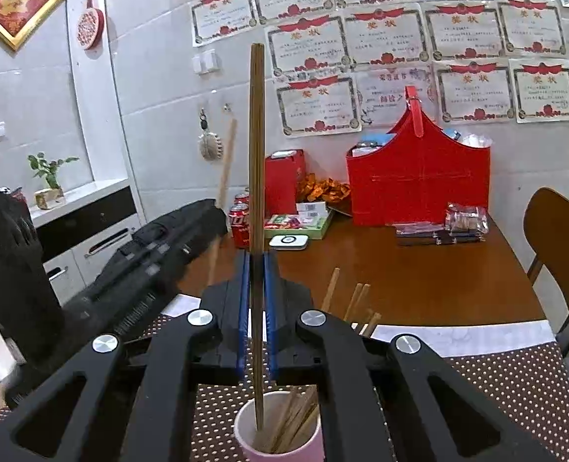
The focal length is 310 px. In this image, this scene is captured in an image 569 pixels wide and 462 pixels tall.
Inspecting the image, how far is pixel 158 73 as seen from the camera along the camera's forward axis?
3.600ft

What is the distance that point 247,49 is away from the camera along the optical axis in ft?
3.083

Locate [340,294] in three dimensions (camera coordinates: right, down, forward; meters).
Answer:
(0.113, 0.128, 0.598)

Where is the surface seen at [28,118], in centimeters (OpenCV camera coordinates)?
(-127.4, -50.6, 104.8)

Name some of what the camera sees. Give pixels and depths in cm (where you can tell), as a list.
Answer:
- wooden table (403, 278): 60.2 cm
- wooden chair (567, 244)
- brown dotted mat (502, 397)
- pink cup (280, 460)
- red box (282, 182): 96.3 cm
- red basket (418, 179): 75.0 cm

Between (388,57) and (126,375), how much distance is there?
3.289 ft

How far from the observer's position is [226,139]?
1.125 metres

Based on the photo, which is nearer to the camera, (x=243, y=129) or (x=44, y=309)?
(x=44, y=309)

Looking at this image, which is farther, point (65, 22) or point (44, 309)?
point (65, 22)

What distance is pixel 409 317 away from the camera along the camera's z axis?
0.493 meters

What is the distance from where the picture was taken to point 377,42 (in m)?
0.792

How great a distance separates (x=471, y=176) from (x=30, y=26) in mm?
2019

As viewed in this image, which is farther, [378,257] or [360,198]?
[360,198]

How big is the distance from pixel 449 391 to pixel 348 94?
3.220ft

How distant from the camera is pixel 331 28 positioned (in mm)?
817

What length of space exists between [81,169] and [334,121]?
1.365 m

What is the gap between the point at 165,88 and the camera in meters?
1.117

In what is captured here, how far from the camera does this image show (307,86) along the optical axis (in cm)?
93.4
